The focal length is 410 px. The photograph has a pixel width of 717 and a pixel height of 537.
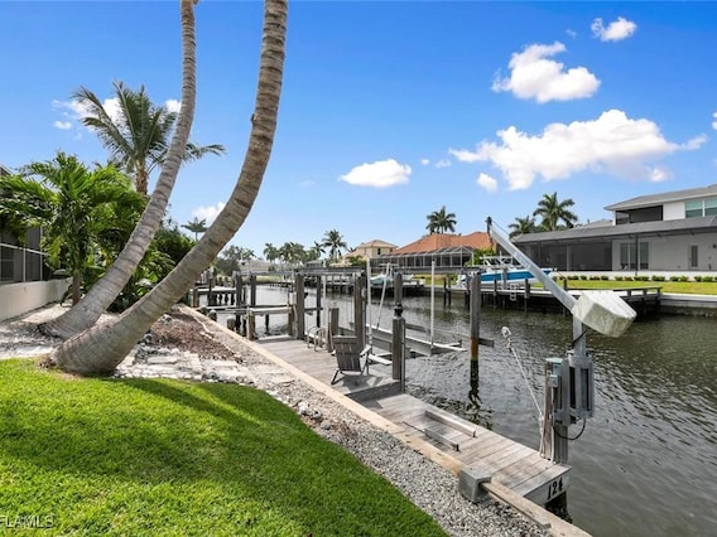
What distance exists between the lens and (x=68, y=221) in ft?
32.7

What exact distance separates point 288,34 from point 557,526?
265 inches

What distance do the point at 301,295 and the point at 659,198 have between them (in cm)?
3945

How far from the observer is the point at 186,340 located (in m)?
10.9

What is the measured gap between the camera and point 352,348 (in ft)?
29.8

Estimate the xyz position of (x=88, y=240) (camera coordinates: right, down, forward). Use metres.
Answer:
(-6.95, -0.73, 10.77)

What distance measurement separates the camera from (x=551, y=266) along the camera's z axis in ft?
138

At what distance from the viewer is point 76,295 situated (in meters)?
10.9

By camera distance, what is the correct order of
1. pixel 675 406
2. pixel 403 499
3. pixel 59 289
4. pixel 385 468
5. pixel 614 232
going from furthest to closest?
pixel 614 232 > pixel 59 289 > pixel 675 406 > pixel 385 468 > pixel 403 499

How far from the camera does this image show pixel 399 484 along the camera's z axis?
439 cm

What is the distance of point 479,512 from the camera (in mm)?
4063

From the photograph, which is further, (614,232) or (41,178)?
(614,232)

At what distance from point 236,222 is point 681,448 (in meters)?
9.21

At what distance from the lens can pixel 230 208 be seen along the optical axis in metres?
5.35

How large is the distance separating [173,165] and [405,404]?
7181 millimetres

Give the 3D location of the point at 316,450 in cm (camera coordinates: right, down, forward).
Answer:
(-48, 209, 467)

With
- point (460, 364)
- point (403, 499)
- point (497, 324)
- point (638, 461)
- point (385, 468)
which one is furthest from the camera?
point (497, 324)

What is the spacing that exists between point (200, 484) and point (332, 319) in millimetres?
9462

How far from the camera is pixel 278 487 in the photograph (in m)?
3.76

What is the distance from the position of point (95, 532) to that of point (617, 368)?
1476cm

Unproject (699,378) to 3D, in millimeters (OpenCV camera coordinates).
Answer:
(10270, 3327, 11914)

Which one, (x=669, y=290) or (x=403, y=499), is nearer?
(x=403, y=499)

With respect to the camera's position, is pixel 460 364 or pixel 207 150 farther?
pixel 207 150
